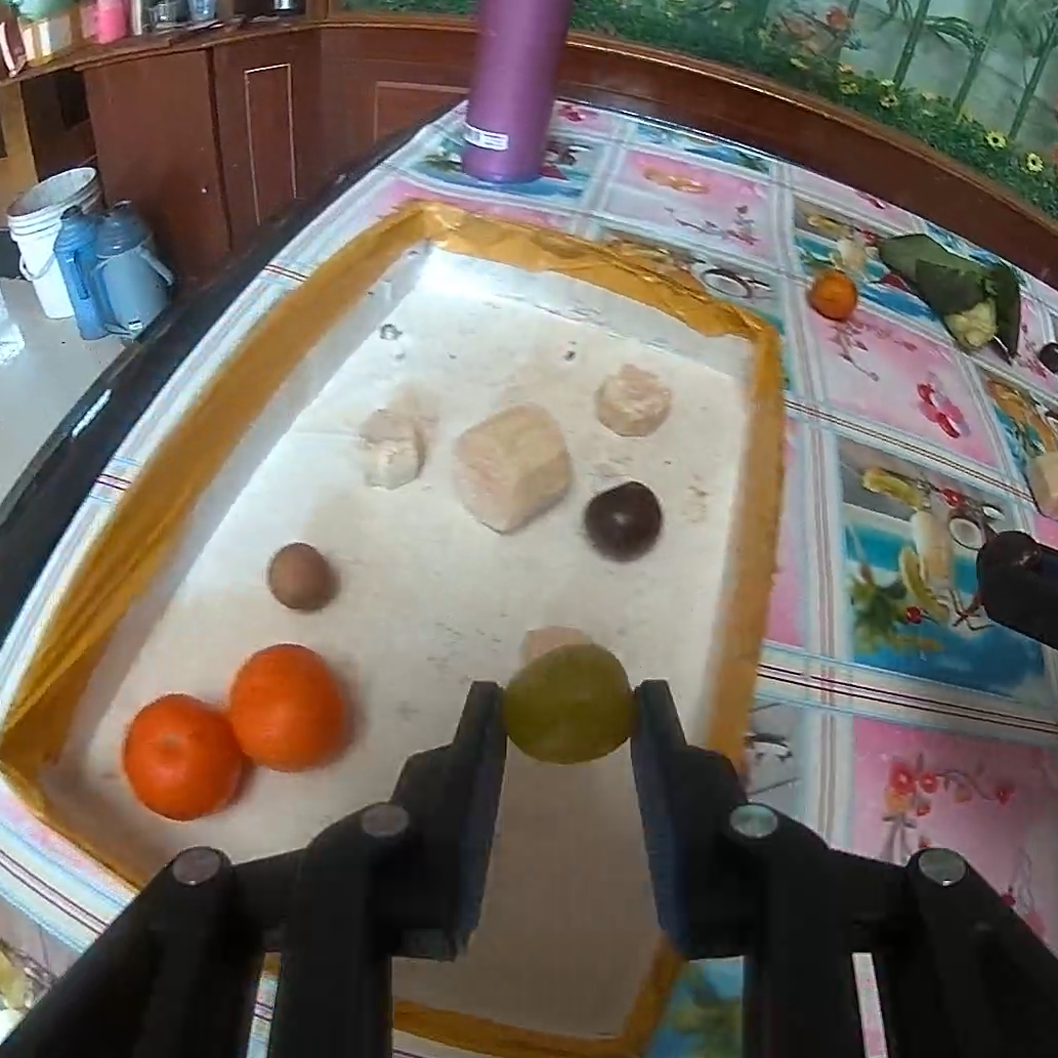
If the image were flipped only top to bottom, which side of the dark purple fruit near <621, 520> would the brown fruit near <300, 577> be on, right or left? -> left
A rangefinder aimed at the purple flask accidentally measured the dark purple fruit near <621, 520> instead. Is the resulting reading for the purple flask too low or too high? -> too low
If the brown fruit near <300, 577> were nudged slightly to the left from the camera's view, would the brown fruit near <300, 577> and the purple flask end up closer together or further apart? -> further apart
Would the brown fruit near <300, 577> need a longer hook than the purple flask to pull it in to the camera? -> no
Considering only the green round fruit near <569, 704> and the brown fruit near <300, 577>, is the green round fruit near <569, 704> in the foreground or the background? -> the foreground
